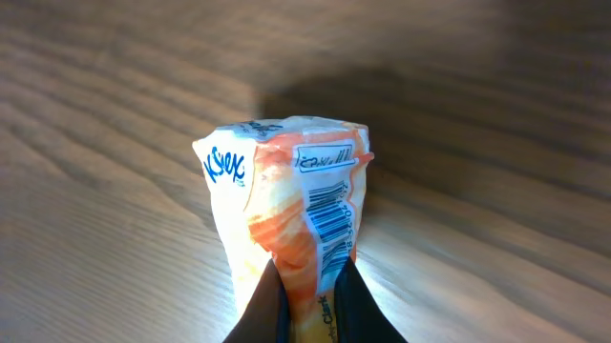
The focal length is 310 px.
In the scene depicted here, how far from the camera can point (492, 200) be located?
11.3 cm

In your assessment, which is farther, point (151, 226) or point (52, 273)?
point (52, 273)

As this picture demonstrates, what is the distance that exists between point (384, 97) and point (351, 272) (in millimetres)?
70

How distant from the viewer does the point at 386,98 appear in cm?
11.9

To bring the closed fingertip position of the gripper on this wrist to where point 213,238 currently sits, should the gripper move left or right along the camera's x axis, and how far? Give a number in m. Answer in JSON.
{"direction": "left", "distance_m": 0.042}

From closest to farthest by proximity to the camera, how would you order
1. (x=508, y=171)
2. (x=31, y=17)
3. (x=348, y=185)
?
1. (x=348, y=185)
2. (x=508, y=171)
3. (x=31, y=17)

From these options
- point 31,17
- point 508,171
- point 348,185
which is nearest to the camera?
point 348,185

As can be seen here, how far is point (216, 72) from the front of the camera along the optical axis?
0.448ft

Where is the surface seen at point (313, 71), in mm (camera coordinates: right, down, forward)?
(4, -40, 125)

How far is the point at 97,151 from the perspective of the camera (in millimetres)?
159

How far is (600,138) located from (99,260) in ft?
0.744

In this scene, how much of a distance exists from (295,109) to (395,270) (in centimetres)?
7.7

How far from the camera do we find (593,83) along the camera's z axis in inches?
3.97

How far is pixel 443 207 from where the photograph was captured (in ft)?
0.385

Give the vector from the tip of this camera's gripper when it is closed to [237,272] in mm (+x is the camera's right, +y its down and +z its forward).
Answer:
(-22, 0, 10)

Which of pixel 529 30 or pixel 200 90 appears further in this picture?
pixel 200 90

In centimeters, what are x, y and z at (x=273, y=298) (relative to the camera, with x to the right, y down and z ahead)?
(-0.6, 2.7, 6.6)

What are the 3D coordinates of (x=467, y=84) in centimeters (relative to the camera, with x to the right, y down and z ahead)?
(5.9, -3.1, 11.1)

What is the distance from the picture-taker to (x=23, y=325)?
189mm

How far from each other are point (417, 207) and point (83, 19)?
18.1cm

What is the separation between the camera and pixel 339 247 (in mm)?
84

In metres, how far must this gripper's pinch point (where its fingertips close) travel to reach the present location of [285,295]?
0.026

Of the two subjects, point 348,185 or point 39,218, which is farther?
point 39,218

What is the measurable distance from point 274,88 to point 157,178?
74 millimetres

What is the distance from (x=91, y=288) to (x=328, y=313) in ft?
0.545

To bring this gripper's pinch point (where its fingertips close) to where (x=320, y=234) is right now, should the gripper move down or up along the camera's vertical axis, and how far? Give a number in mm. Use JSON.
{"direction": "up", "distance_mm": 18}

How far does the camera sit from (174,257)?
153 millimetres
